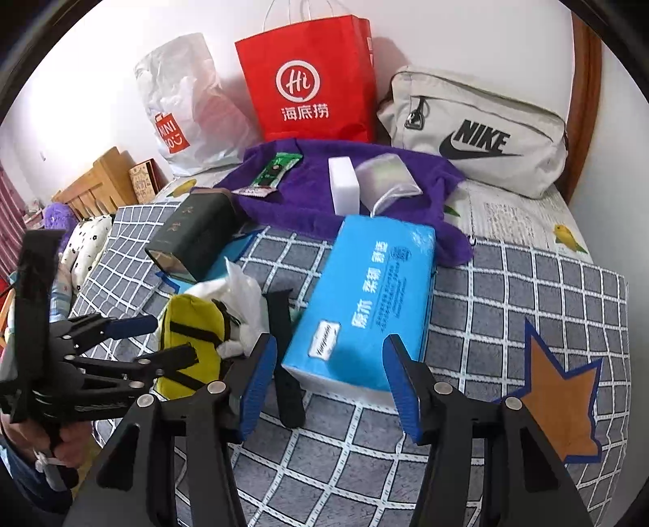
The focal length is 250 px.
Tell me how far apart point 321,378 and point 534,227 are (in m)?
0.358

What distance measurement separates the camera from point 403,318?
0.532 feet

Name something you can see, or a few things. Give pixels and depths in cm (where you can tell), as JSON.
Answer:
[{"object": "blue tissue pack", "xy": [365, 300], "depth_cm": 17.5}, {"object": "grey Nike bag", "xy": [474, 134], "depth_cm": 29.6}, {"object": "black strap", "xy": [283, 357]}, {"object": "purple towel", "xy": [401, 208], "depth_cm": 30.6}, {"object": "green sachet", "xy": [276, 170], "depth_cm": 40.4}, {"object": "red paper bag", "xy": [312, 81], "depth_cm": 33.6}]

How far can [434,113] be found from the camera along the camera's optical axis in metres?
0.313

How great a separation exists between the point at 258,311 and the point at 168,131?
1.497ft

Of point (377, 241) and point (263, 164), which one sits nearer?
point (377, 241)

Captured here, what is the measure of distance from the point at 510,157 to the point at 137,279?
0.621 meters

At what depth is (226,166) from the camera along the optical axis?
0.490 metres

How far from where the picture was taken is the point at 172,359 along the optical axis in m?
0.148

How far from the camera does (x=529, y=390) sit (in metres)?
0.155

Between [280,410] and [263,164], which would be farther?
[263,164]

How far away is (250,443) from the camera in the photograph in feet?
0.556

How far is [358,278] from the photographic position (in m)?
0.187

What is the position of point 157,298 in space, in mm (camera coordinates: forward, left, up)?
(280, 232, -31)

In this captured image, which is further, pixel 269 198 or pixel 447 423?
pixel 269 198

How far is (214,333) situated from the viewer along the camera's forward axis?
19.7 cm

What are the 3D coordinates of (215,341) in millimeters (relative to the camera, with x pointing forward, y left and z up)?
(196, 99, -57)

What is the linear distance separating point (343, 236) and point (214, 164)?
412 millimetres
